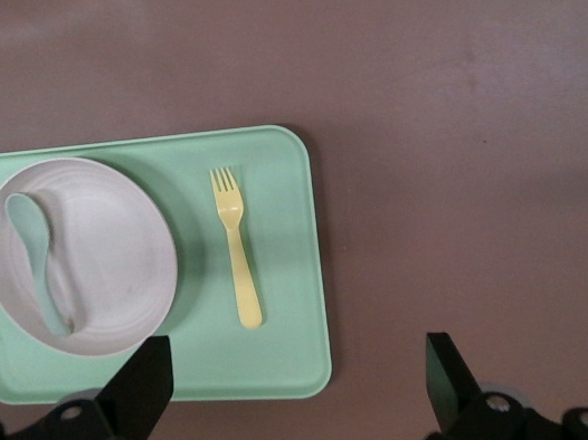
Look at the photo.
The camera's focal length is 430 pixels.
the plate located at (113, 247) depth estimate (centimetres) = 42.4
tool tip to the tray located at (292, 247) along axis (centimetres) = 24.1
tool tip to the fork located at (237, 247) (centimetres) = 25.6
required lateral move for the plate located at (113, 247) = left
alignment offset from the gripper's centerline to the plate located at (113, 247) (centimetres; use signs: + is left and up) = [19.8, -3.4]
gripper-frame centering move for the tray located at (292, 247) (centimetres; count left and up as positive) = [2.0, -2.9]
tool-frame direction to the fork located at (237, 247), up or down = down
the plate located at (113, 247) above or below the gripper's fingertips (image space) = above
